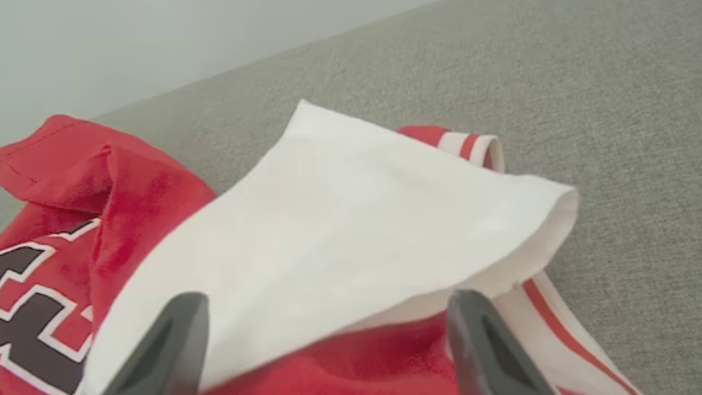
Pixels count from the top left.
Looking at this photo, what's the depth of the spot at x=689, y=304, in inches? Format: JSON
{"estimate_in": 6.0}
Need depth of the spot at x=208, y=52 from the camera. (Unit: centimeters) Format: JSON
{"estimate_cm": 57.4}
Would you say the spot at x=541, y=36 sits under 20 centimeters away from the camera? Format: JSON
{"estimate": false}
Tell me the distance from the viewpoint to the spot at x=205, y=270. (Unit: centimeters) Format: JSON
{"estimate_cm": 14.6}
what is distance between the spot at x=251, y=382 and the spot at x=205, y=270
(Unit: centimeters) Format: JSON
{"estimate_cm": 4.3}
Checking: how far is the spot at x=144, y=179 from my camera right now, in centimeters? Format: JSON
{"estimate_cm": 21.1}
